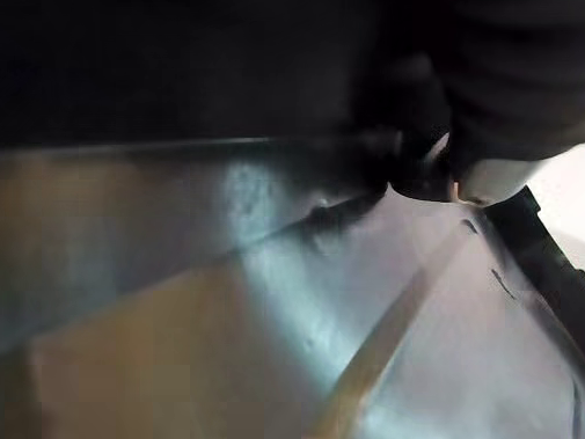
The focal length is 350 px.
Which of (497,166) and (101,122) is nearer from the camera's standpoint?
(101,122)

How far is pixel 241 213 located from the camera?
0.080m

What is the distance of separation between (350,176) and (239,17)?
0.057 metres

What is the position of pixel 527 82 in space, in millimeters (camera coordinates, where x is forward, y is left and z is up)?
(68, -44, 26)

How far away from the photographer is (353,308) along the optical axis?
3.64 inches

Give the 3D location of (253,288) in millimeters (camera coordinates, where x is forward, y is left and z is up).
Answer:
(75, 8, -15)

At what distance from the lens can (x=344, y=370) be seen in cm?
8.5

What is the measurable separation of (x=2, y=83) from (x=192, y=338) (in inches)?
1.86

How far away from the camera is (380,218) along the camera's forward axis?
11.5 centimetres

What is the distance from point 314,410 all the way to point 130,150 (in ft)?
0.207

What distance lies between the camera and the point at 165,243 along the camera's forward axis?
6.5cm

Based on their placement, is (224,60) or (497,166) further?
(497,166)

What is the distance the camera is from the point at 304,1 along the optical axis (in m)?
0.061

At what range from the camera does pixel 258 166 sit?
3.38 inches

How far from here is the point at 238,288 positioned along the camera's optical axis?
2.85 inches

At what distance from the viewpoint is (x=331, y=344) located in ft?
0.276

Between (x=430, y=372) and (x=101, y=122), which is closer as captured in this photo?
(x=101, y=122)

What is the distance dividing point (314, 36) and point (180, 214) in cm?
4.4

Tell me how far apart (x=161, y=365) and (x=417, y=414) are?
0.064m

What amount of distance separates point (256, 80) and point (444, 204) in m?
0.110

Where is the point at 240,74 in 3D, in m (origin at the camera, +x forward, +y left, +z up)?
(0.070, 0.011, 0.029)
